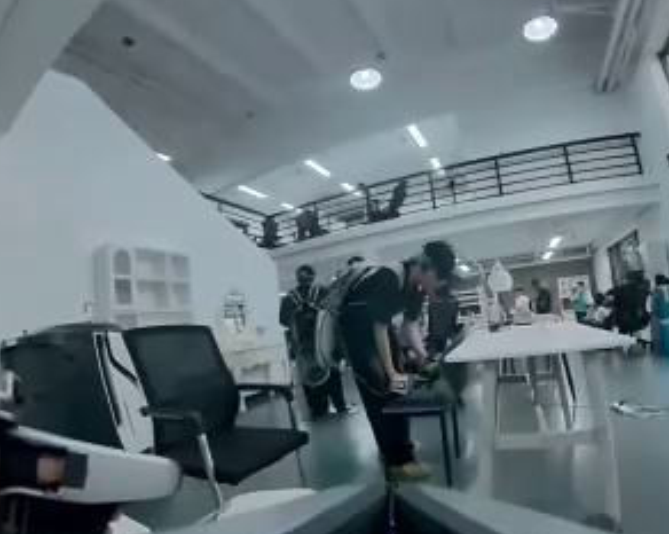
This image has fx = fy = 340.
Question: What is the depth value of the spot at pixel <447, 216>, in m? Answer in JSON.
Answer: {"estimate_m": 5.798}

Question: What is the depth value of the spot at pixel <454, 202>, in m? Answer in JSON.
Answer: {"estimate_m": 6.150}

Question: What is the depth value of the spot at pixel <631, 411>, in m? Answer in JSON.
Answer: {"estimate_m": 1.673}

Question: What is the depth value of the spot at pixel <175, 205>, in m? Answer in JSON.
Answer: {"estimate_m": 4.011}

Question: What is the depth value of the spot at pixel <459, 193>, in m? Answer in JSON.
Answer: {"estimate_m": 6.032}

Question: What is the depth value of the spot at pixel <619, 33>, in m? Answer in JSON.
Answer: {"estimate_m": 3.500}

